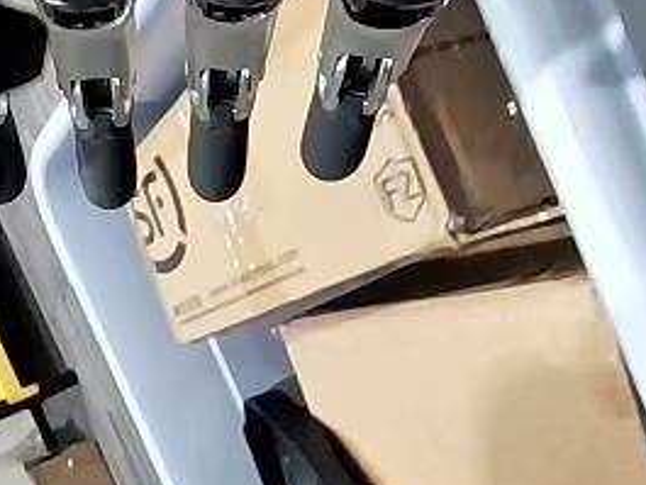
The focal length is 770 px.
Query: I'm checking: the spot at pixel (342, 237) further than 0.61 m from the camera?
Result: No
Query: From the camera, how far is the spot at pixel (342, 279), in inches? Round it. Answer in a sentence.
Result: The depth of the spot at pixel (342, 279) is 14 in.
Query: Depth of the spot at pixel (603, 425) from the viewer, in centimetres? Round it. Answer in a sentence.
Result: The z-distance from the camera to the spot at pixel (603, 425) is 33 cm.
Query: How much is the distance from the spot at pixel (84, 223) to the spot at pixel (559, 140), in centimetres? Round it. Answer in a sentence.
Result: The 3D distance between the spot at pixel (84, 223) and the spot at pixel (559, 140) comes to 37 cm.
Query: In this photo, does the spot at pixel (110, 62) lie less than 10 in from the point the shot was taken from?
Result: Yes
